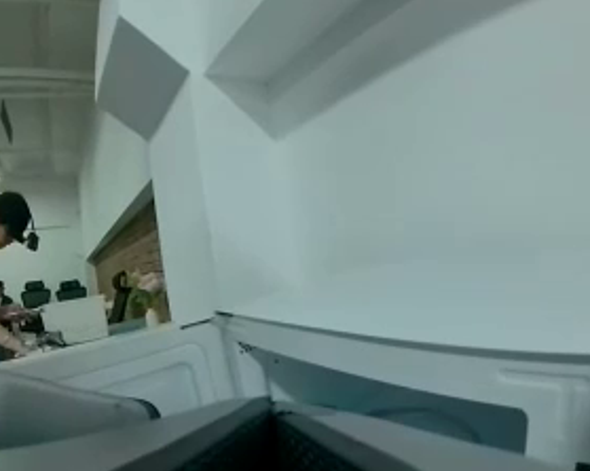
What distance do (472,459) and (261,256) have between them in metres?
0.589

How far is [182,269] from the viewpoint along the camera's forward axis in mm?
735

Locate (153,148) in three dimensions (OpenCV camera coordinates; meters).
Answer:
(-0.415, -0.259, 0.866)

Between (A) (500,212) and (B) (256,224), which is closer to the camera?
(A) (500,212)

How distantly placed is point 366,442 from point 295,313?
19.9cm

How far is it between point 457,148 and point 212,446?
445mm

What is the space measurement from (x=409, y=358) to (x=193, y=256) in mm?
579

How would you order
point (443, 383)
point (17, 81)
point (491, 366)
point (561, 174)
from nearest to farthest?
point (491, 366), point (443, 383), point (561, 174), point (17, 81)

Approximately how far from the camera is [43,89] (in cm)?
212.0

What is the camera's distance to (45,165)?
3626 mm

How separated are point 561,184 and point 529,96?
0.365ft

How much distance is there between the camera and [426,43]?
0.411 metres

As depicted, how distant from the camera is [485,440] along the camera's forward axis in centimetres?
29.8

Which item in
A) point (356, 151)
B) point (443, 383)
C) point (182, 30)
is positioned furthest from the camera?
point (182, 30)

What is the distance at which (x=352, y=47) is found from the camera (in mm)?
513

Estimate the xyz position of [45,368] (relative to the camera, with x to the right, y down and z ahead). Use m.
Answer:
(-0.217, 0.118, 0.219)

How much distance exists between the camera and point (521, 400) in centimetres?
11.9

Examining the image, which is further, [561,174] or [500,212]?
[500,212]

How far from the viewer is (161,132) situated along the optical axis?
790 mm

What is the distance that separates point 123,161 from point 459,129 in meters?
1.542

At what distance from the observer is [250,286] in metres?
0.619

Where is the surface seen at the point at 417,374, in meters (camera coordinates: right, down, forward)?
(0.068, 0.076, 0.162)

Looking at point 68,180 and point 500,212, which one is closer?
point 500,212
